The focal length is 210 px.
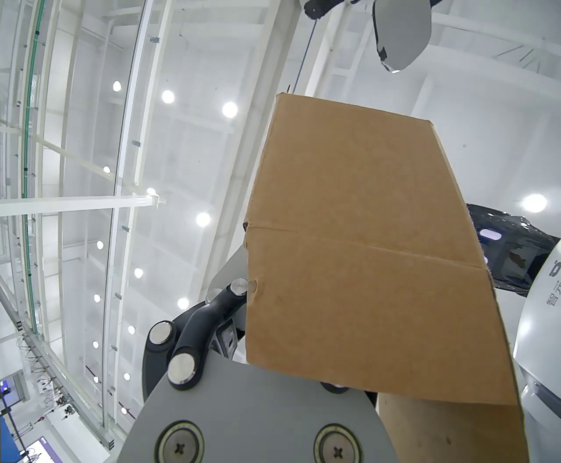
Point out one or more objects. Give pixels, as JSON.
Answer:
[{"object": "carton", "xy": [368, 263]}]

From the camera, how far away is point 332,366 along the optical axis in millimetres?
56

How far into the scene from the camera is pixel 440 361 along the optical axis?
54 mm
